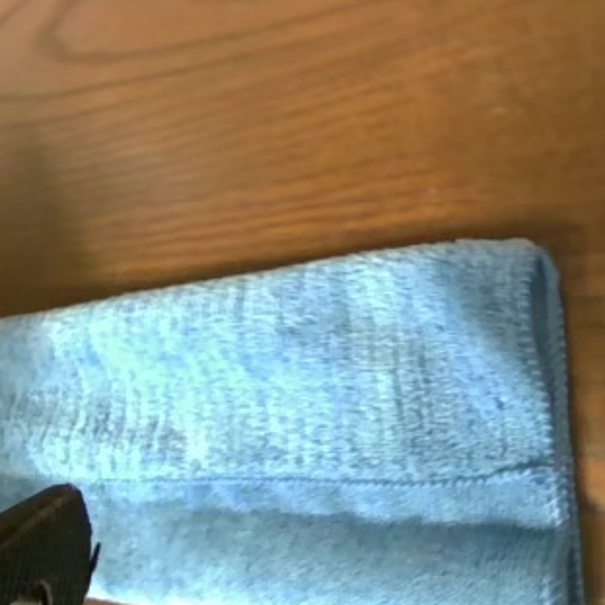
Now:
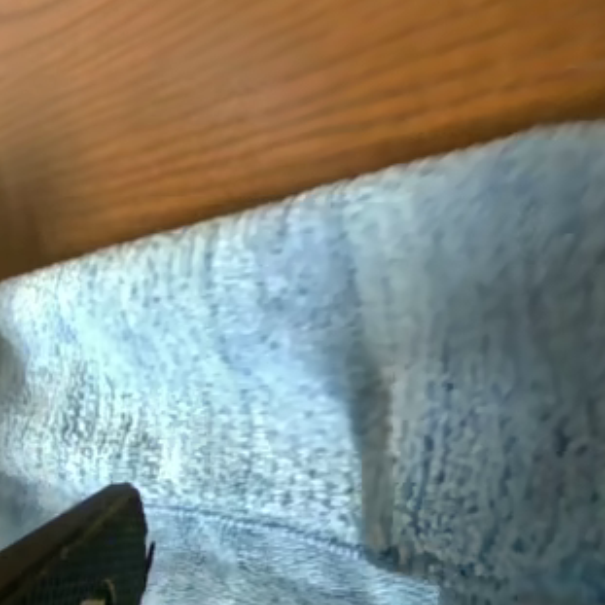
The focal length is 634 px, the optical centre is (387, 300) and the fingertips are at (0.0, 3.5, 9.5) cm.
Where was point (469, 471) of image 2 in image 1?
[448, 425]
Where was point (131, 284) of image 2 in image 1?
[171, 319]
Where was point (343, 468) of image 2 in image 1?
[344, 435]
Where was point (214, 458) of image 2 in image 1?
[236, 439]
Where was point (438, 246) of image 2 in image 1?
[409, 302]
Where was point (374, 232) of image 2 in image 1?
[364, 291]
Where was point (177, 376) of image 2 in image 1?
[203, 384]
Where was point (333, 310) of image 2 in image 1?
[331, 335]
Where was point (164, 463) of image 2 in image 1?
[189, 448]
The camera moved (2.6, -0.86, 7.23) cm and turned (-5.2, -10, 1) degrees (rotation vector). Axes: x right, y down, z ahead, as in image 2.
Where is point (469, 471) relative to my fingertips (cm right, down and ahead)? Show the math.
In image 1: (448, 425)
Lens distortion: small
With the camera's turn undone = (448, 425) rotated by (5.2, 10, -1) degrees = (563, 367)
Disparity in y = 367 − 471 = -104 px
Pixels from centre = 367 − 300 = 67 px
Depth = (focal length × move down − pixels from centre × move ahead) / disparity = (634 × (-0.86) − 67 × 7.23) / (-104) = (-545.24 − 484.41) / (-104) = -1029.65 / (-104) = 9.9 cm
Right of the camera = (x − centre x) × depth / focal length = (469 − 387) × 9.9 / 634 = 1.3 cm
Down from the camera = (y − centre y) × depth / focal length = (471 − 300) × 9.9 / 634 = 2.7 cm
From the fingertips = (right, down, depth) − fingertips = (1.3, 2.7, 9.9) − (0.0, 3.5, 9.5) = (1.3, -0.8, 0.4) cm
Would the fingertips close on that exact spot? maybe
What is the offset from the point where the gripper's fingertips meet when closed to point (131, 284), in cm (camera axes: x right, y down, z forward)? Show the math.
In image 1: (171, 319)
Lens distortion: small
With the camera's turn undone = (171, 319) rotated by (5.2, 10, -1) degrees = (288, 264)
Disparity in x = 288 − 131 = 157 px
Pixels from centre = 288 − 387 = -99 px
Depth = (focal length × move right − pixels from centre × move ahead) / disparity = (634 × 2.6 − (-99) × 7.23) / 157 = (1648.4 − (-715.77)) / 157 = 2364.17 / 157 = 15.1 cm
Right of the camera = (x − centre x) × depth / focal length = (131 − 387) × 15.1 / 634 = -6.1 cm
Down from the camera = (y − centre y) × depth / focal length = (284 − 300) × 15.1 / 634 = -0.4 cm
From the fingertips = (right, down, depth) − fingertips = (-6.1, -0.4, 15.1) − (0.0, 3.5, 9.5) = (-6.1, -3.9, 5.6) cm
Would the fingertips close on that exact spot? no
